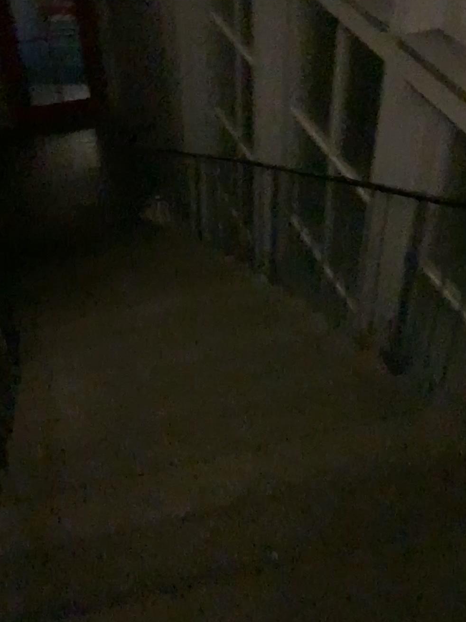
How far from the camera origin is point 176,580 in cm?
205

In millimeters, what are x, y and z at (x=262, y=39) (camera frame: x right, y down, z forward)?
(188, -1749, 4747)

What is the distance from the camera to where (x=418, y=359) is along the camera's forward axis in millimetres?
3067

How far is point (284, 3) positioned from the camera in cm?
444

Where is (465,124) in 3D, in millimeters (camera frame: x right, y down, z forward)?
(827, -661, 2613)

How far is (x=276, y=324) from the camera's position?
4.13 metres

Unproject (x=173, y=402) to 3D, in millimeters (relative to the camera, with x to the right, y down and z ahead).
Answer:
(-248, 382, 3210)

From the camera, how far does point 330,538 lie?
2099 millimetres

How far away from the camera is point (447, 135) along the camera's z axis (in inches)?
130

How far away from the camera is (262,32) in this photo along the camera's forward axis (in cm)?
472

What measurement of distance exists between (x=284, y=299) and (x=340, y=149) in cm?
97

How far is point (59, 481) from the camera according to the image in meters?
2.62

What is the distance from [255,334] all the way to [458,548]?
6.97 ft

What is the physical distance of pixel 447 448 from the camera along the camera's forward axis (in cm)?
255

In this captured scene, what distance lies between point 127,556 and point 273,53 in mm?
3451

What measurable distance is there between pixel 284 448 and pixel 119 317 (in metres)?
2.21
